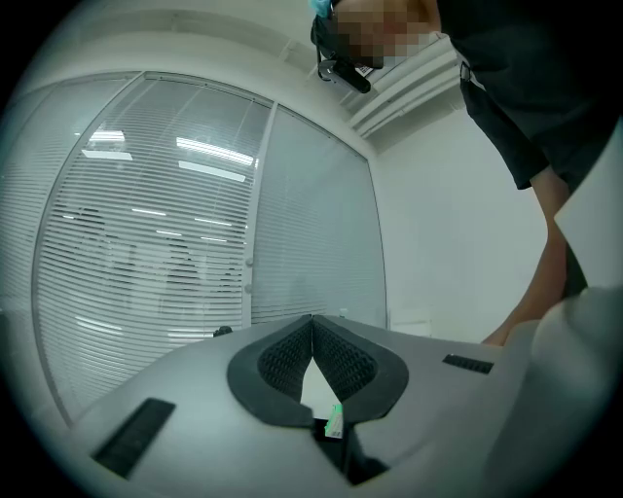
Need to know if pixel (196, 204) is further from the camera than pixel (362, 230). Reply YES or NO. NO
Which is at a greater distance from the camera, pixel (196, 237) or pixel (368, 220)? pixel (368, 220)
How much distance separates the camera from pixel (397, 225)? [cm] 121.4
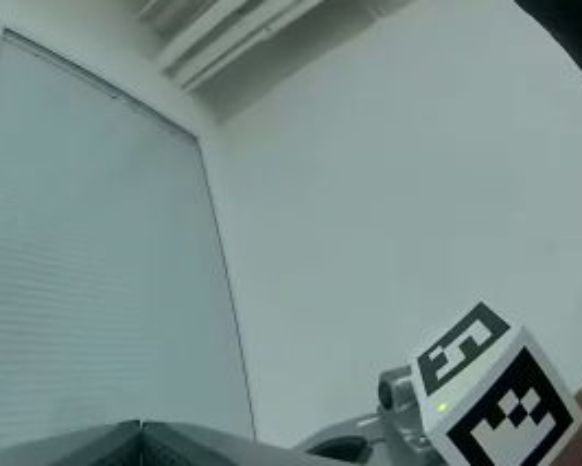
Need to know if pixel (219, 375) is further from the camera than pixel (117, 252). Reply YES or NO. YES
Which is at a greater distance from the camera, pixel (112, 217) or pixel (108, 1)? pixel (108, 1)
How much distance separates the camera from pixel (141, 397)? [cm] 76.2
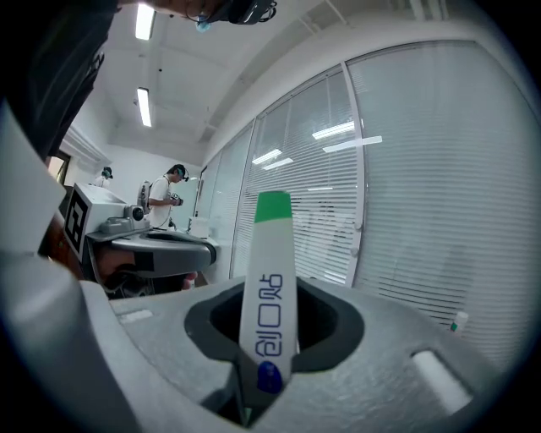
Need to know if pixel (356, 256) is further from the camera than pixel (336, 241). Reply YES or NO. NO
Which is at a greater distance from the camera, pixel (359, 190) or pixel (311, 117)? pixel (311, 117)
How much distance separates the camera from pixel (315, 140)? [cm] 69.9
